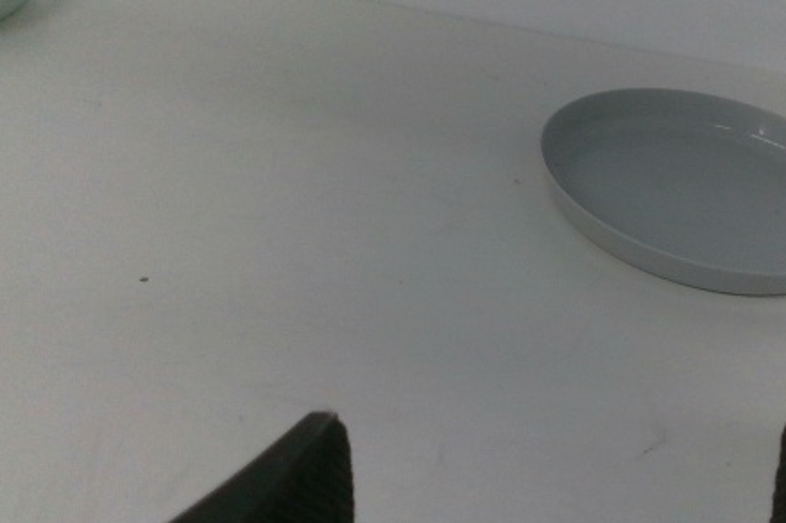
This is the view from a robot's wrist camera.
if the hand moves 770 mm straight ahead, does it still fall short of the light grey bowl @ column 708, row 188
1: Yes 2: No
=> 2: No
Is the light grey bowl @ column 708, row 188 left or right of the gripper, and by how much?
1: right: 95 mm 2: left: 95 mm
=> 1: right: 95 mm
